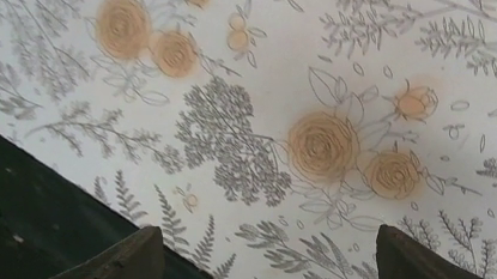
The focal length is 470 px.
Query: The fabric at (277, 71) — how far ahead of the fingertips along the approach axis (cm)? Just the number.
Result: 13.3
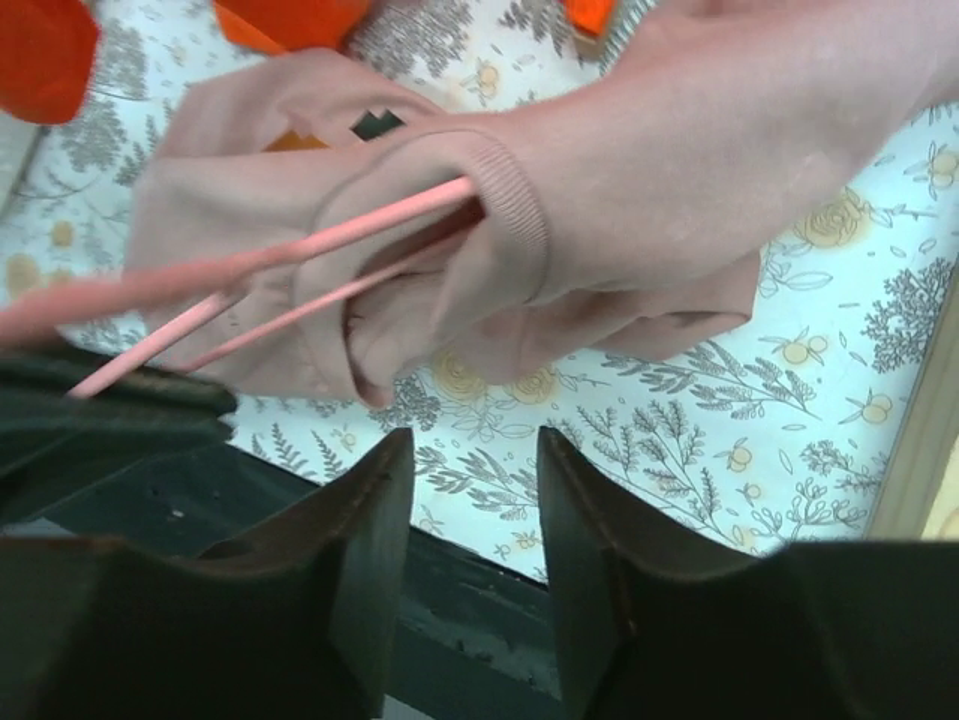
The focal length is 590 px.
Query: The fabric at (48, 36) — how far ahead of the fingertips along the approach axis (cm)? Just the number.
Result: 12.6
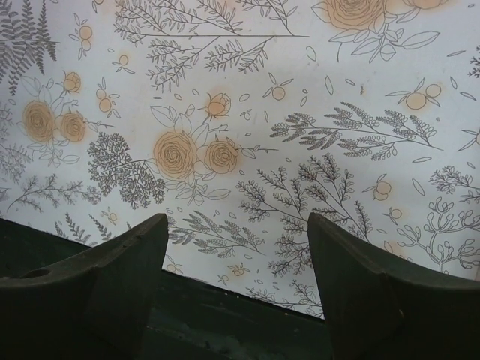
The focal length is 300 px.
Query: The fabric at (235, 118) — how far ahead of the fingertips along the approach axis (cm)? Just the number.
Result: 10.0
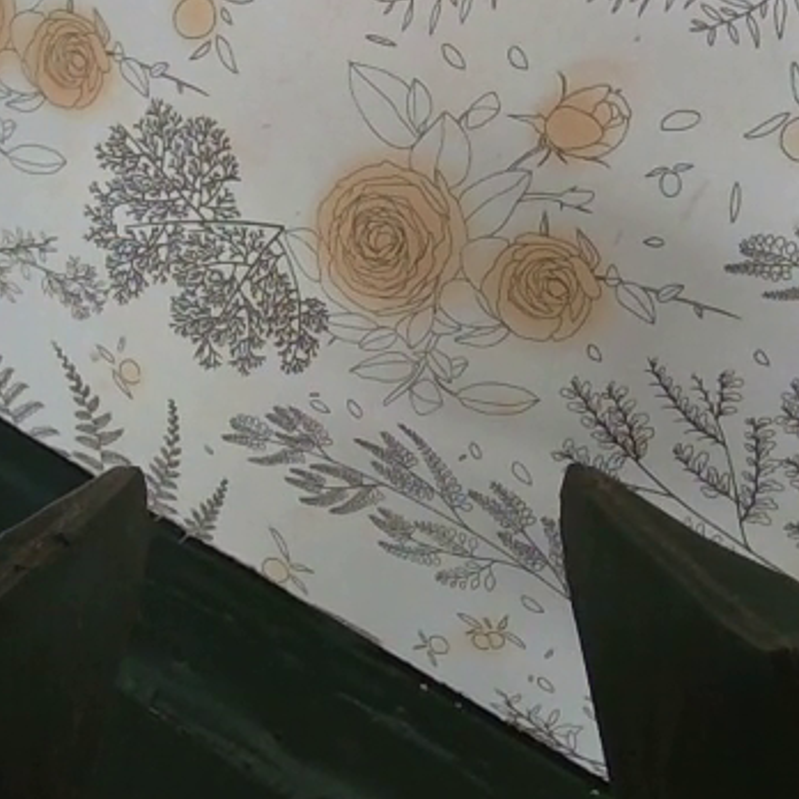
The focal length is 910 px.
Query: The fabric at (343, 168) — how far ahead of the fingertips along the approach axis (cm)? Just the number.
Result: 10.7
